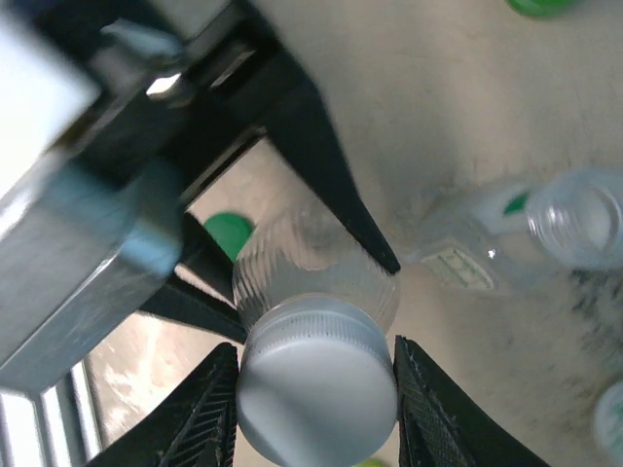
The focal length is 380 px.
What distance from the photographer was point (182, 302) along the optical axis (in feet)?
0.43

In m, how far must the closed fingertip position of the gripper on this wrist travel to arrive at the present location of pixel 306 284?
0.04

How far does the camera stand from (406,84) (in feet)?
1.04

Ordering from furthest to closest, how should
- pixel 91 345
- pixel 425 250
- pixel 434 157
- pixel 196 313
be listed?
pixel 434 157, pixel 425 250, pixel 196 313, pixel 91 345

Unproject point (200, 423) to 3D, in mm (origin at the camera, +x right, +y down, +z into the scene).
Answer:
(-19, 34, 66)

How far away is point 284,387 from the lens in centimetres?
9.0

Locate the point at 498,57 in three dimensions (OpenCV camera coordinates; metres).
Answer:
(0.159, -0.148, 0.321)

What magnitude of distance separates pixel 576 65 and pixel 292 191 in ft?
0.87

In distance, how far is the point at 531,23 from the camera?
326mm

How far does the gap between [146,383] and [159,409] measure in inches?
10.01

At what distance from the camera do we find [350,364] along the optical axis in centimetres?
8.8

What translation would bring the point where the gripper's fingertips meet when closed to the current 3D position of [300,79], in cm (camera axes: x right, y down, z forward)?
(-0.5, -7.5, 0.9)

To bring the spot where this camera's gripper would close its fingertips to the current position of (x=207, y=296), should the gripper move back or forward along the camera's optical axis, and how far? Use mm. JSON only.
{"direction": "forward", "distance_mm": 43}

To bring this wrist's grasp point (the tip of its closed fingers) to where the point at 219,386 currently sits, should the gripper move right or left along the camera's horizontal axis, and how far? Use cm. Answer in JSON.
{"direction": "left", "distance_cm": 2.0}

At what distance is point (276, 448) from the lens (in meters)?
0.09

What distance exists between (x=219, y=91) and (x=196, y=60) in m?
0.01

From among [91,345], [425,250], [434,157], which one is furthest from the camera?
[434,157]

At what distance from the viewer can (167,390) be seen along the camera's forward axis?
281 millimetres

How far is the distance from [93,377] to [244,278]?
0.21m

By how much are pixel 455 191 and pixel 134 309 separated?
287mm

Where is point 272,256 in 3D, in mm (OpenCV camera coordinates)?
(-15, 9, 143)

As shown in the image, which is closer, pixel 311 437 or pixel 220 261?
pixel 311 437

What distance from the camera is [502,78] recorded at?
1.047 ft

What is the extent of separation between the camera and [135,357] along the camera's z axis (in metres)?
0.28

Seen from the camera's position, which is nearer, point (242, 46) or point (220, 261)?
point (242, 46)

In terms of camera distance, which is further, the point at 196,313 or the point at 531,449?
the point at 531,449

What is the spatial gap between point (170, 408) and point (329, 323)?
0.134 feet
